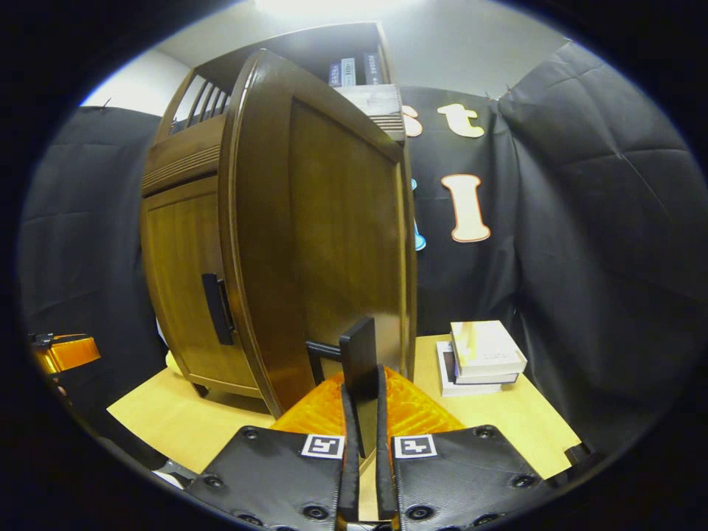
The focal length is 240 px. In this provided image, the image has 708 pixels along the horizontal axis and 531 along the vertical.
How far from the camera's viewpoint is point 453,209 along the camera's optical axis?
86.9 centimetres

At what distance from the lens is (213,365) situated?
41.2 centimetres

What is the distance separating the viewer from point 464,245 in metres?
0.885

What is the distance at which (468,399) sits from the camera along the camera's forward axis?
46.0cm

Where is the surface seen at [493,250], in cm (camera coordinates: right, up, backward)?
(59.3, 7.7, -88.6)

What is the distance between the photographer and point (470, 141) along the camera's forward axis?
2.740 ft

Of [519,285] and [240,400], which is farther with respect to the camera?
[519,285]

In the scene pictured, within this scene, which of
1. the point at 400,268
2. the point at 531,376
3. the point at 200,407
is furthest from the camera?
the point at 531,376

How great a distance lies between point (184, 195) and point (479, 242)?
0.996 metres

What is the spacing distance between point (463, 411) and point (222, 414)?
0.609m

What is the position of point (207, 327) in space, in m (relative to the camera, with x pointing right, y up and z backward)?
(-0.291, -0.136, -0.387)

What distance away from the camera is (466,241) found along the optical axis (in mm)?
880

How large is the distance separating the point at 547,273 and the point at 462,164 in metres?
0.611

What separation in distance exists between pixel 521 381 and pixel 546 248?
1.801ft

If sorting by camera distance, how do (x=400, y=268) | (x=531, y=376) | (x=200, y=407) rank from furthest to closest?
(x=531, y=376) > (x=200, y=407) > (x=400, y=268)

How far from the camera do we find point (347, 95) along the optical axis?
0.295 metres

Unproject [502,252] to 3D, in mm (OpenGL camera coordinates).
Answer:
(638, 67, -874)

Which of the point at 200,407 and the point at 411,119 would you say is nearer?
the point at 200,407

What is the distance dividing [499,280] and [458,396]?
0.635m

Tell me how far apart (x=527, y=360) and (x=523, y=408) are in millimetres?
487

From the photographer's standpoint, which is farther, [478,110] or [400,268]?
[478,110]

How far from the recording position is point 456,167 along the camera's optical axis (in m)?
0.852

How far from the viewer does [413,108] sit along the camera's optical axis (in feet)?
2.841
